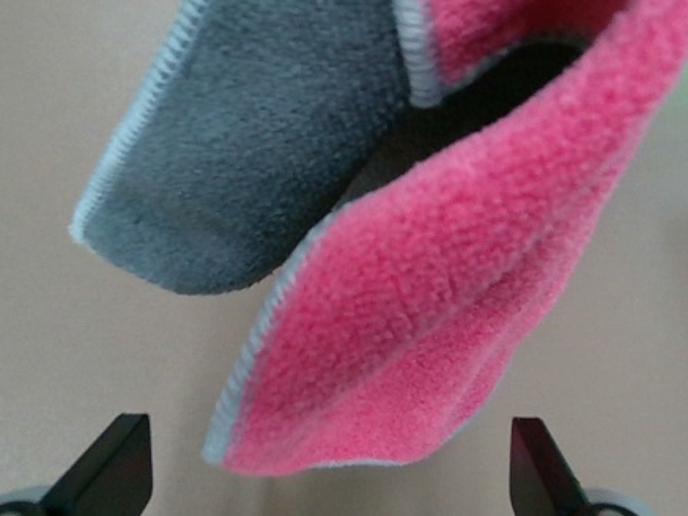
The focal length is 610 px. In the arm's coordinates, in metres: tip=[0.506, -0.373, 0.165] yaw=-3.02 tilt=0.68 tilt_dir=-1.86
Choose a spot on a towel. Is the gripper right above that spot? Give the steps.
Towel: pixel (493, 241)
Going straight down, the gripper lands at: (333, 430)
Gap right in the image ≈ 0.000 m
Gap up in the image ≈ 0.012 m
Image right, in the arm's axes = (cos(yaw), sin(yaw)) = (cos(-3.02), sin(-3.02)) = (-0.993, -0.121)
Image up, in the arm's axes = (-sin(yaw), cos(yaw)) = (0.121, -0.993)
Move = gap right · image right + gap up · image up = 0.000 · (-0.993, -0.121) + 0.012 · (0.121, -0.993) = (0.001, -0.012) m
New position = tip + move = (0.506, -0.373) + (0.001, -0.012) = (0.507, -0.385) m
Length of the move = √(0.001² + (-0.012)²) = 0.012 m
Lined up (within 0.02 m)? 0.012 < 0.02, so yes
